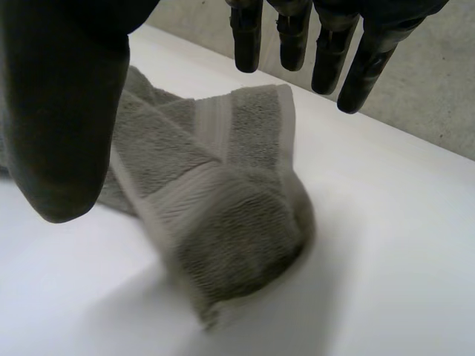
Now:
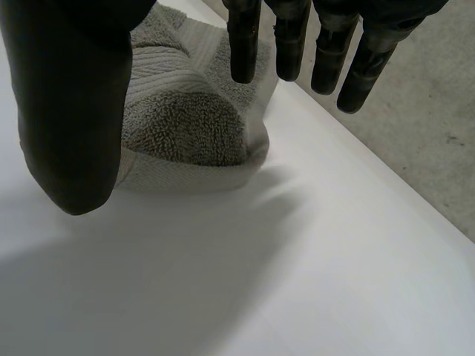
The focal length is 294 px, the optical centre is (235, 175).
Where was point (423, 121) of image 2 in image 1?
[445, 85]
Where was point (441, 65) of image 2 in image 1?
[445, 25]
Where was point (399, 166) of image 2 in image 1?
[435, 136]
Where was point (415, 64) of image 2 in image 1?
[416, 32]
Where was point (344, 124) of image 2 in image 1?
[364, 112]
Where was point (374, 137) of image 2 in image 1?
[399, 115]
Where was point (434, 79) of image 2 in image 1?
[442, 41]
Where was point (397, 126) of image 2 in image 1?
[419, 98]
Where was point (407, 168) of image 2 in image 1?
[444, 135]
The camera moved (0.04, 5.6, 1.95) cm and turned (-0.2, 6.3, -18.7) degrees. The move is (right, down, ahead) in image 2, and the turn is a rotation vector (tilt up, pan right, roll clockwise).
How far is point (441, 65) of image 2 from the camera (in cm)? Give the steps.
Same point in image 1: (445, 25)
Lens distortion: small
With the camera's turn undone = (445, 25) rotated by (0.2, -6.3, 18.7) degrees = (434, 100)
Disparity in y = 100 - 65 = 35 px
Pixels from centre = 100 - 175 = -75 px
Depth = (focal length * move down - pixels from centre * move ahead) / disparity = (294 * 5.6 - (-75) * 1.95) / 35 = (1646.4 - (-146.25)) / 35 = 1792.65 / 35 = 51.2 cm
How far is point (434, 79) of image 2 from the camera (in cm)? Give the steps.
Same point in image 1: (442, 41)
Lens distortion: small
With the camera's turn undone = (442, 41) rotated by (0.2, -6.3, 18.7) degrees = (427, 113)
Disparity in y = 113 - 79 = 34 px
Pixels from centre = 113 - 175 = -62 px
Depth = (focal length * move down - pixels from centre * move ahead) / disparity = (294 * 5.6 - (-62) * 1.95) / 34 = (1646.4 - (-120.9)) / 34 = 1767.3 / 34 = 52.0 cm
